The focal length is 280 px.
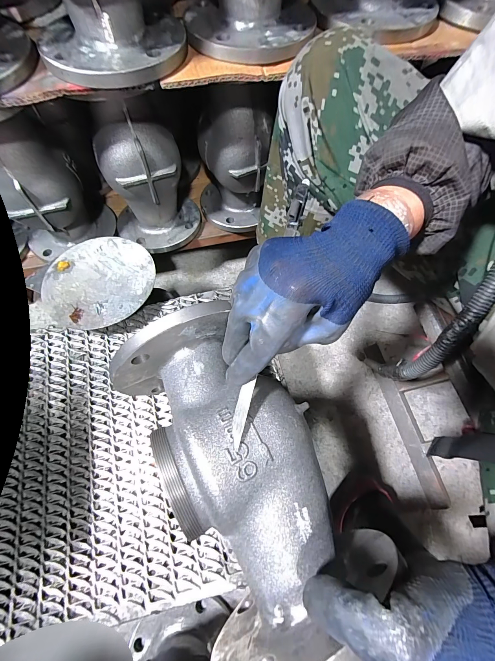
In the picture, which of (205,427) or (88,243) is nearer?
(205,427)

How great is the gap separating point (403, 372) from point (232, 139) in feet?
1.456

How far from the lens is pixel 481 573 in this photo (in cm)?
18.3

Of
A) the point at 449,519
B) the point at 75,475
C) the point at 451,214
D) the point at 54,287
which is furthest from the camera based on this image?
the point at 449,519

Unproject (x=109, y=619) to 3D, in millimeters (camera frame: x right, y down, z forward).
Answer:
(-150, 313, 304)

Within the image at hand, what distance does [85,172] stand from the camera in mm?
577

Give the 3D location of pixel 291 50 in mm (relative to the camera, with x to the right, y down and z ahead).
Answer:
(54, -347, 348)

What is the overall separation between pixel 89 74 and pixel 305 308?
358mm

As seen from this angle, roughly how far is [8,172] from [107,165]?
129mm

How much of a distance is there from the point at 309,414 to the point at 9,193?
2.073 ft

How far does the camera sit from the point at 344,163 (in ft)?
1.049

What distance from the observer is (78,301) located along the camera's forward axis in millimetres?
410

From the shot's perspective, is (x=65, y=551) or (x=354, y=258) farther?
(x=65, y=551)

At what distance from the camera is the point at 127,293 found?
418mm

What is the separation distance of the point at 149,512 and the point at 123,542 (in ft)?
0.131

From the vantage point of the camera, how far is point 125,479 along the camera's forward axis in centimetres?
36.4

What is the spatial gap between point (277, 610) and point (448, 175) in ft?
1.142

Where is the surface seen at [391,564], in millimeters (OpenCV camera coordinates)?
(111, 180, 216)

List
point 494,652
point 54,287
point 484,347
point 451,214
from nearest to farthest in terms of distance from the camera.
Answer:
point 494,652 → point 451,214 → point 484,347 → point 54,287

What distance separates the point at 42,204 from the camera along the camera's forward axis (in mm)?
438

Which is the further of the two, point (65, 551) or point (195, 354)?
point (65, 551)

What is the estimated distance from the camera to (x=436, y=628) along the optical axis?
154mm

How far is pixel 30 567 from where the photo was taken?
1.061ft
